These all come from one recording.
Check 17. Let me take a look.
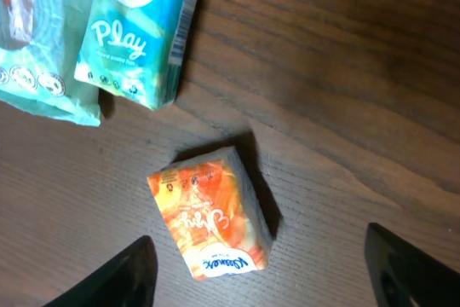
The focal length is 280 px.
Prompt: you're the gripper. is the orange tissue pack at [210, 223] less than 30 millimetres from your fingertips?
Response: no

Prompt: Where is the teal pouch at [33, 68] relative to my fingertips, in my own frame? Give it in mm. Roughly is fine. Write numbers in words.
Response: one hundred nineteen millimetres left / fifty-one millimetres up / eighty-one millimetres forward

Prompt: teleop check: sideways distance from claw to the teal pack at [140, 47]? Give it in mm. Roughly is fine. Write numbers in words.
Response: fifty-seven millimetres left

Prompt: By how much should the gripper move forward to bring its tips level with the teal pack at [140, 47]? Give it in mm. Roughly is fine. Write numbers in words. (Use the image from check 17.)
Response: seventy-seven millimetres

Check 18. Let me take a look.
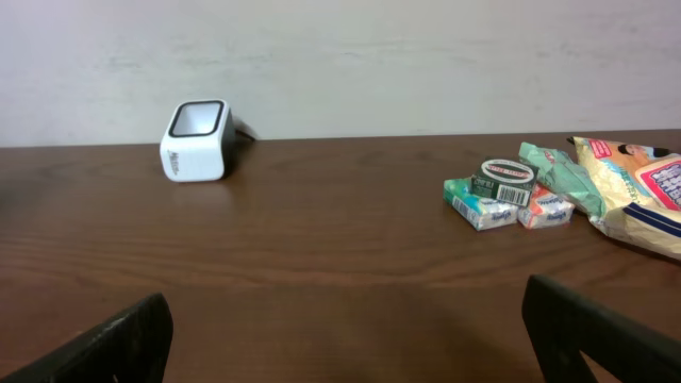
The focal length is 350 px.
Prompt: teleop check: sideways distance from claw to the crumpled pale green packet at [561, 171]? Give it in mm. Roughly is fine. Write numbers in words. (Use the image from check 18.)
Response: two hundred fifty millimetres right

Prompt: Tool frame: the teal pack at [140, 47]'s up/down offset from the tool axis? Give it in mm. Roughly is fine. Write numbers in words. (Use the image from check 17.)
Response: sixty-two millimetres up

